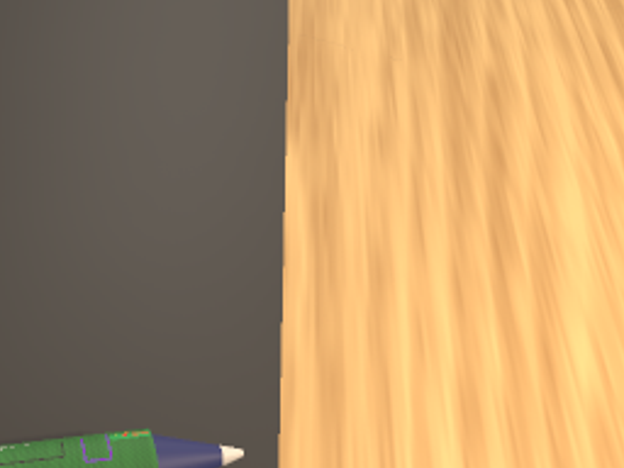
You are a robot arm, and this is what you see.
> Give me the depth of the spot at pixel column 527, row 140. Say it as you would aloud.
Thirty-five centimetres.
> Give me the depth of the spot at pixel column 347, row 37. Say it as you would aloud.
Thirty-eight centimetres.
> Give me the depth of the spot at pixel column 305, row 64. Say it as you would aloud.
Thirty-six centimetres.
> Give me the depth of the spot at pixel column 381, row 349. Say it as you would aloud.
Twenty-five centimetres.
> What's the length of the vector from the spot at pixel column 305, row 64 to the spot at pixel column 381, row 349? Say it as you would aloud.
Sixteen centimetres.
